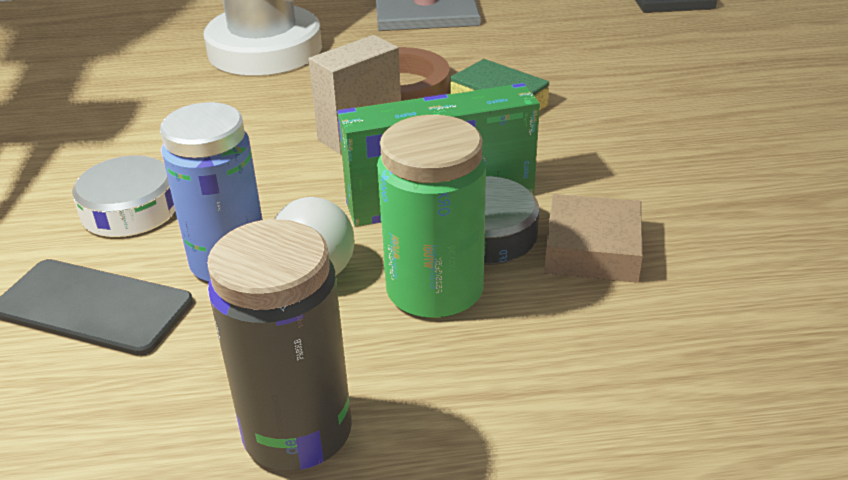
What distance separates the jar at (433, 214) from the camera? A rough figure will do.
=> 0.59 m.
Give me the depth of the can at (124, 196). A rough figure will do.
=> 0.74 m.
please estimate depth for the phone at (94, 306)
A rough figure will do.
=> 0.67 m.
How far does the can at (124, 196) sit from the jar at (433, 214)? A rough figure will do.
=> 0.30 m.
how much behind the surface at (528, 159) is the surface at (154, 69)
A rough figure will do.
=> 0.25 m.
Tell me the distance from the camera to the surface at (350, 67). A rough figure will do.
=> 0.81 m.
